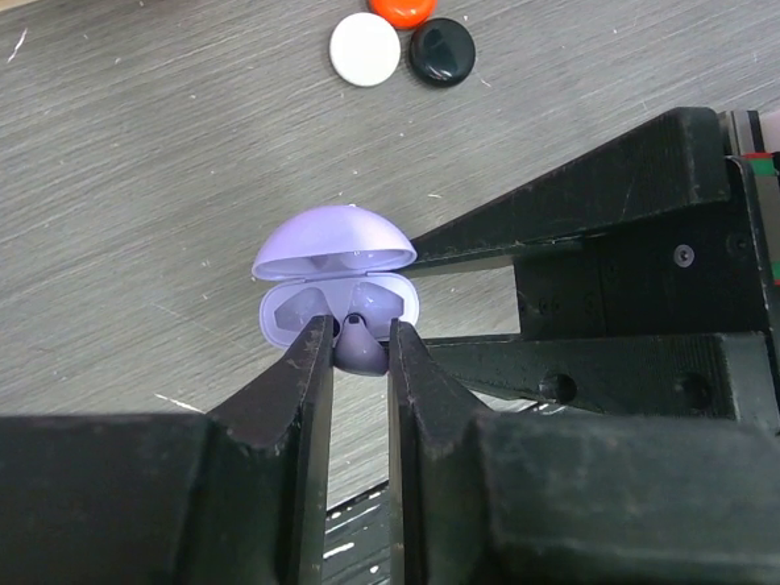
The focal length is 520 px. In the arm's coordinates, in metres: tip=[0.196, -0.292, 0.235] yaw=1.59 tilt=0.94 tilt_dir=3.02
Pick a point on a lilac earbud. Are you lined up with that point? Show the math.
Lilac earbud: at (359, 355)
Spot straight below the gripper: (356, 329)
Gap right in the picture ≈ -0.001 m
Gap up in the picture ≈ -0.007 m
Picture right, in the arm's axes = (cos(yaw), sin(yaw)) = (cos(1.59), sin(1.59)) = (-0.019, 1.000)
Picture up, in the arm's axes = (-sin(yaw), cos(yaw)) = (-1.000, -0.019)
Move = gap right · picture right + gap up · picture up = -0.001 · (-0.019, 1.000) + (-0.007) · (-1.000, -0.019) = (0.007, -0.001) m
New position = tip + move = (0.196, -0.292) + (0.007, -0.001) = (0.203, -0.293) m
Distance to move = √(0.007² + (-0.001)²) = 0.007 m
Lined up (within 0.02 m)? 0.007 < 0.02, so yes
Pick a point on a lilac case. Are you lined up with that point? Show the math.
Lilac case: at (332, 256)
Spot straight below the gripper: (356, 329)
Gap right in the picture ≈ -0.008 m
Gap up in the picture ≈ 0.020 m
Picture right, in the arm's axes = (cos(yaw), sin(yaw)) = (cos(1.59), sin(1.59)) = (-0.019, 1.000)
Picture up, in the arm's axes = (-sin(yaw), cos(yaw)) = (-1.000, -0.019)
Move = gap right · picture right + gap up · picture up = -0.008 · (-0.019, 1.000) + 0.020 · (-1.000, -0.019) = (-0.020, -0.008) m
New position = tip + move = (0.196, -0.292) + (-0.020, -0.008) = (0.176, -0.300) m
Distance to move = √((-0.020)² + (-0.008)²) = 0.022 m
Lined up (within 0.02 m)? 0.022 ≥ 0.02, so no
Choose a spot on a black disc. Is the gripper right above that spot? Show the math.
Black disc: at (440, 54)
Spot straight below the gripper: (356, 329)
Gap right in the picture ≈ 0.093 m
Gap up in the picture ≈ 0.179 m
Picture right, in the arm's axes = (cos(yaw), sin(yaw)) = (cos(1.59), sin(1.59)) = (-0.019, 1.000)
Picture up, in the arm's axes = (-sin(yaw), cos(yaw)) = (-1.000, -0.019)
Move = gap right · picture right + gap up · picture up = 0.093 · (-0.019, 1.000) + 0.179 · (-1.000, -0.019) = (-0.181, 0.090) m
New position = tip + move = (0.196, -0.292) + (-0.181, 0.090) = (0.015, -0.202) m
Distance to move = √((-0.181)² + 0.090²) = 0.202 m
Lined up (within 0.02 m)? 0.202 ≥ 0.02, so no
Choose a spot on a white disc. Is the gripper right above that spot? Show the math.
White disc: at (365, 50)
Spot straight below the gripper: (356, 329)
Gap right in the picture ≈ 0.040 m
Gap up in the picture ≈ 0.178 m
Picture right, in the arm's axes = (cos(yaw), sin(yaw)) = (cos(1.59), sin(1.59)) = (-0.019, 1.000)
Picture up, in the arm's axes = (-sin(yaw), cos(yaw)) = (-1.000, -0.019)
Move = gap right · picture right + gap up · picture up = 0.040 · (-0.019, 1.000) + 0.178 · (-1.000, -0.019) = (-0.179, 0.037) m
New position = tip + move = (0.196, -0.292) + (-0.179, 0.037) = (0.017, -0.255) m
Distance to move = √((-0.179)² + 0.037²) = 0.183 m
Lined up (within 0.02 m)? 0.183 ≥ 0.02, so no
